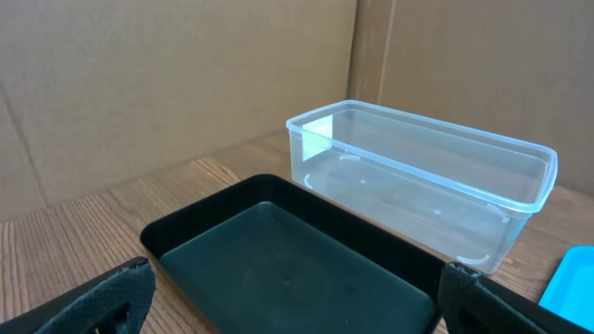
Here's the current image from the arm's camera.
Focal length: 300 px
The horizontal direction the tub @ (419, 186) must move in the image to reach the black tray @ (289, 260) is left.
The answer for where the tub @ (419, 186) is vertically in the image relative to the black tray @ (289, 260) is up.
